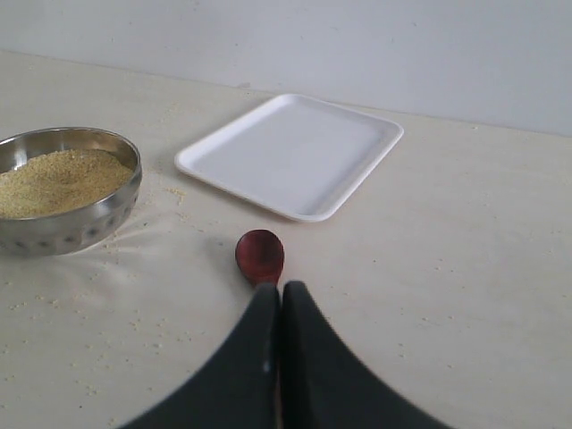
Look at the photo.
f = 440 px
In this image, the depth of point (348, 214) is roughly 44.9 centimetres.
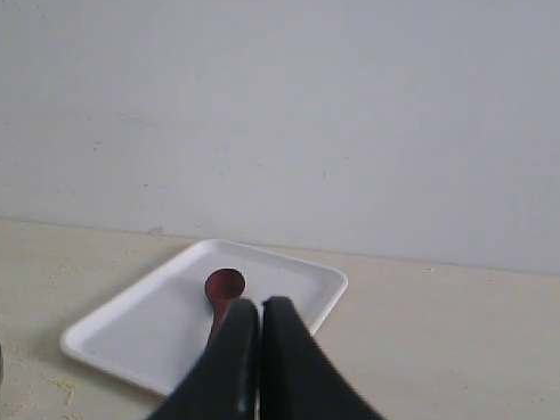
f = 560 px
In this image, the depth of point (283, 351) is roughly 9.3 centimetres.
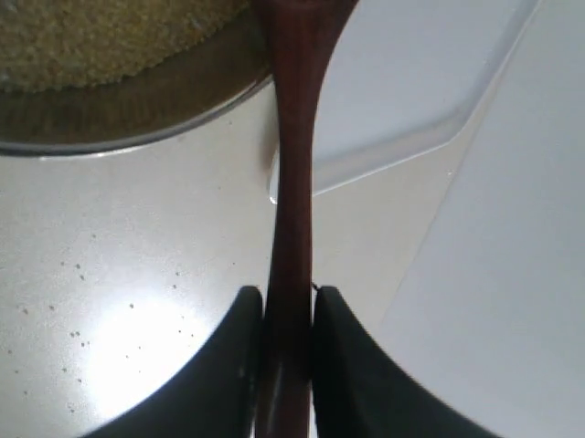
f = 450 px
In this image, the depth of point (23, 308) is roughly 21.4 centimetres.
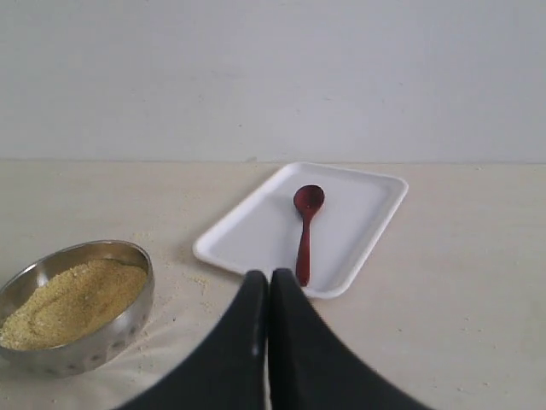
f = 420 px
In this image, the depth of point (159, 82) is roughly 68.0 centimetres.
